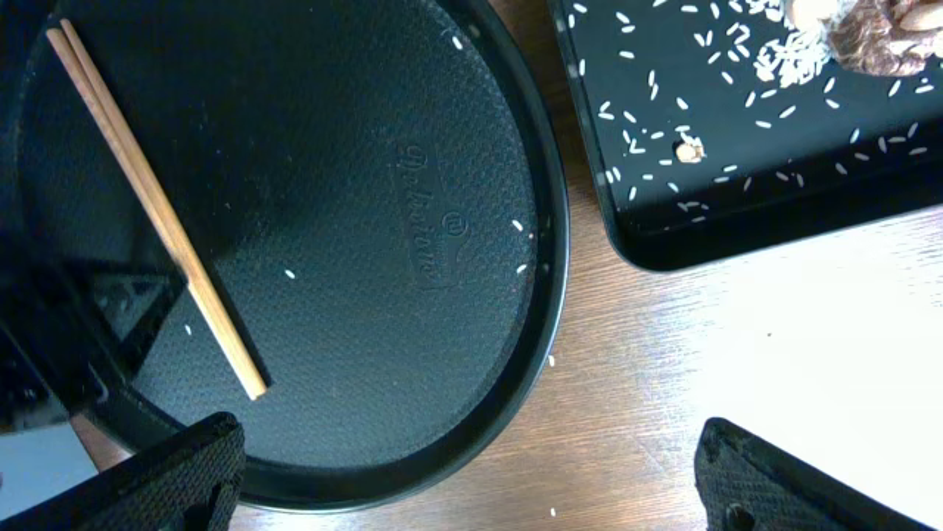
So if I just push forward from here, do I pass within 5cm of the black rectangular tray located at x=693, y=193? No.
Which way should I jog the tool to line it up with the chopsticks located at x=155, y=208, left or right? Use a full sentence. The lateral correction needed for the chopsticks located at x=155, y=208 is to the left.
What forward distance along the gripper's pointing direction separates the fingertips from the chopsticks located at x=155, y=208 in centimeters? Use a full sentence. Along where the gripper points, the separation between its tips and the chopsticks located at x=155, y=208 is 20.2cm.
